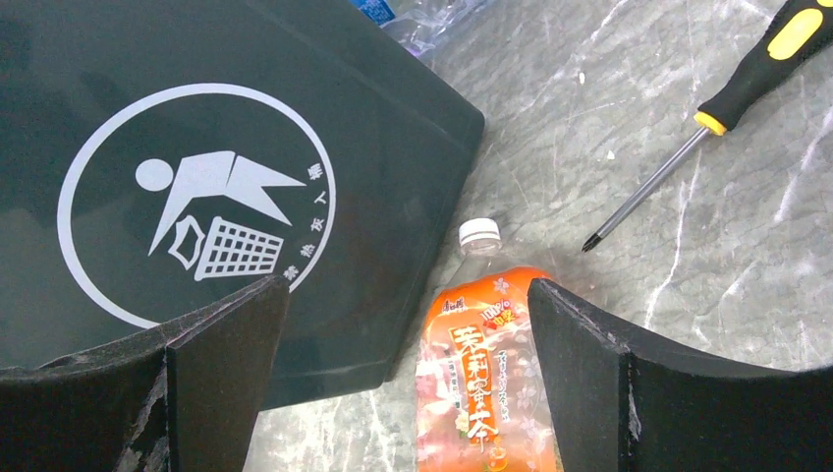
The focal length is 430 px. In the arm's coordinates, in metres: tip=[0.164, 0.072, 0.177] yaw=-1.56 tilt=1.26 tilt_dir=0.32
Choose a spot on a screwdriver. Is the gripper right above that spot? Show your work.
Screwdriver: pixel (800, 31)
Going straight down, the gripper lands at: (602, 314)
Offset right in the picture ≈ 0.119 m
Offset up in the picture ≈ 0.129 m
Picture right, in the arm's axes = (cos(yaw), sin(yaw)) = (cos(-1.56), sin(-1.56)) = (0.011, -1.000)
Picture up, in the arm's axes = (-sin(yaw), cos(yaw)) = (1.000, 0.011)
Move = offset right × picture right + offset up × picture up = 0.119 × (0.011, -1.000) + 0.129 × (1.000, 0.011) = (0.130, -0.118) m
Target = tip + move = (0.164, 0.072) + (0.130, -0.118) = (0.294, -0.046) m
Distance to move = √(0.130² + (-0.118)²) = 0.176 m
Lined up (within 0.02 m)? 0.176 ≥ 0.02, so no
